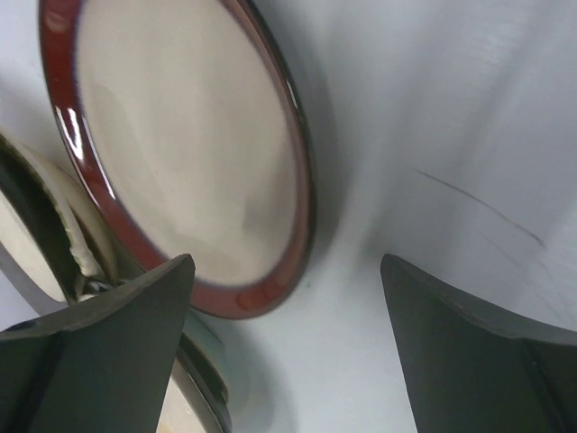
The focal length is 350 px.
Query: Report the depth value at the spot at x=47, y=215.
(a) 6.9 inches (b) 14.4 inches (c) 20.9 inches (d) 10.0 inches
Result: (d)
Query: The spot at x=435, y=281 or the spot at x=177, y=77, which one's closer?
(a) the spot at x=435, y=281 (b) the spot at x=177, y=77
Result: (a)
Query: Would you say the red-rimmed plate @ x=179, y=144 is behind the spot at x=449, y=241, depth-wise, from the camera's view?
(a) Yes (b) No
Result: (a)
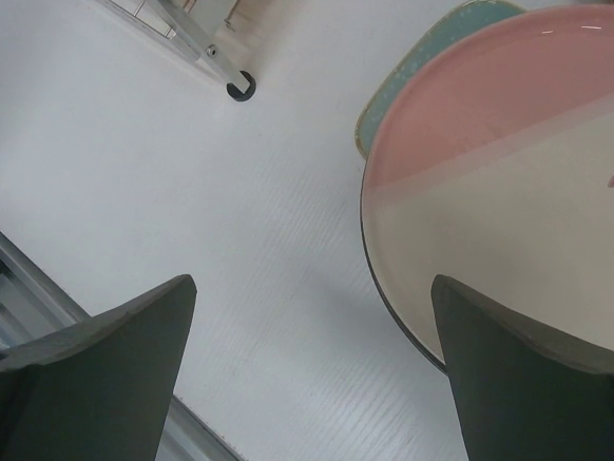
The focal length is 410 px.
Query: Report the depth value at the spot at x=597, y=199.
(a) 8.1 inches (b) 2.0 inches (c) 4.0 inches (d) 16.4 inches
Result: (a)
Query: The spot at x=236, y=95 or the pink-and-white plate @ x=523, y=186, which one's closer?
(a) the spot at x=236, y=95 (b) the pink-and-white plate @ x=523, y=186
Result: (b)
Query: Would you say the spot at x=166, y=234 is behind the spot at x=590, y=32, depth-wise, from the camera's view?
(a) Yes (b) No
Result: (a)
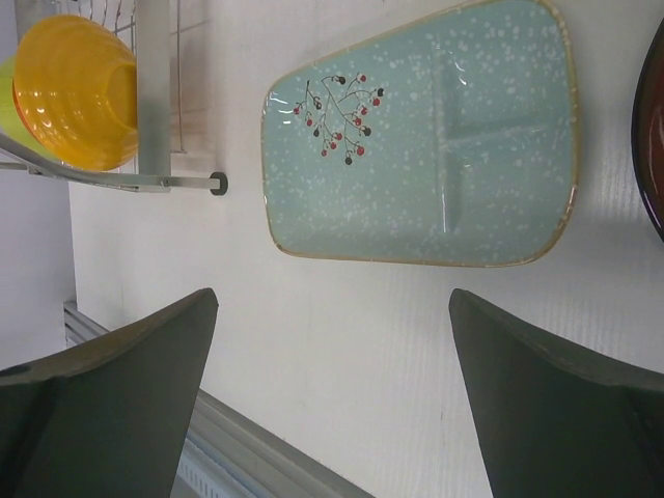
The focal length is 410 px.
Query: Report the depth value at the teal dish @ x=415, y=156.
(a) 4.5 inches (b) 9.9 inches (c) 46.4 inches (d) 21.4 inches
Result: (b)
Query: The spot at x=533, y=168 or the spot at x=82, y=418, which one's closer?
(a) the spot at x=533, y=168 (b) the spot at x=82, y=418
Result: (b)
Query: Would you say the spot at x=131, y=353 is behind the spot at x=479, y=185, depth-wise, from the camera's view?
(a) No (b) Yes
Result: (a)
